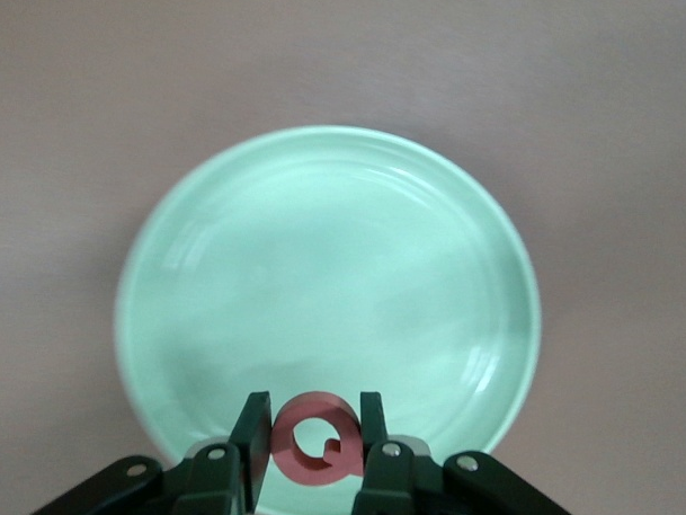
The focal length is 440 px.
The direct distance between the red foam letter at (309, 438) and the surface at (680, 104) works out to 250 mm.
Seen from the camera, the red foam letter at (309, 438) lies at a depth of 225 mm.
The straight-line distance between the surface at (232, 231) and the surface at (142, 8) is 110 mm.
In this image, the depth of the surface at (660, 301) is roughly 232 mm.
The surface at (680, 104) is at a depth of 213 mm.
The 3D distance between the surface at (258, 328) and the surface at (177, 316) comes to 41 mm.
